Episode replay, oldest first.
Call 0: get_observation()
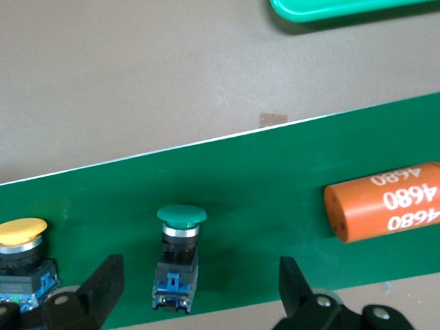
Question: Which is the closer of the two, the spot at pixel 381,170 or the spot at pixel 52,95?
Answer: the spot at pixel 381,170

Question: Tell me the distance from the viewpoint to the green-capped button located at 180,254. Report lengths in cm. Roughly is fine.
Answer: 20 cm

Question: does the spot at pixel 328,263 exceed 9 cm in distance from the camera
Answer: yes

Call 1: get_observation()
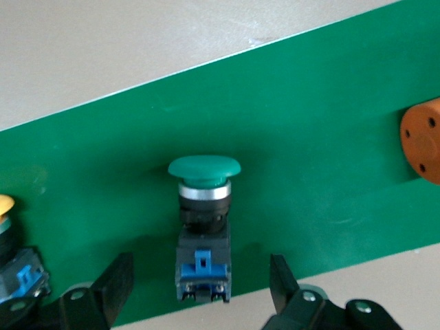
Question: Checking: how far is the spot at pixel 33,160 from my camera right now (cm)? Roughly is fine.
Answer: 15 cm

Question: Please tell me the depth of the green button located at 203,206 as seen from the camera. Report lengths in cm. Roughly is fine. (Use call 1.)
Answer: 14 cm

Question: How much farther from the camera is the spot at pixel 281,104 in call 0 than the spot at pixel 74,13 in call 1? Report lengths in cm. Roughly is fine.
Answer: 8 cm

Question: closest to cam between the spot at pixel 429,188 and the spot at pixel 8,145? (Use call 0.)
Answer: the spot at pixel 429,188

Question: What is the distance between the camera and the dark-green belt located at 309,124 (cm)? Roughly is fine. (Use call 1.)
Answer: 15 cm

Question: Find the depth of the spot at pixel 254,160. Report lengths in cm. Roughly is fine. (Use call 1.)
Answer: 16 cm

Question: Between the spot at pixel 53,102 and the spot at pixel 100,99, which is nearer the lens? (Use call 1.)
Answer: the spot at pixel 100,99

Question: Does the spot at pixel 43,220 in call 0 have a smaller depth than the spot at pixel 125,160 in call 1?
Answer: no

